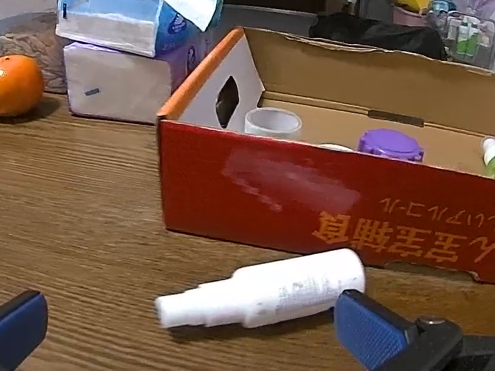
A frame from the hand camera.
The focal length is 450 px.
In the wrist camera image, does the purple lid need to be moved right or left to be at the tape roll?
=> left
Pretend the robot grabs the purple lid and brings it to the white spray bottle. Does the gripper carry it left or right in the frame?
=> left
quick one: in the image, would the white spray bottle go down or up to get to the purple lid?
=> up
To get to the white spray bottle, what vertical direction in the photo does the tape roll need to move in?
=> down
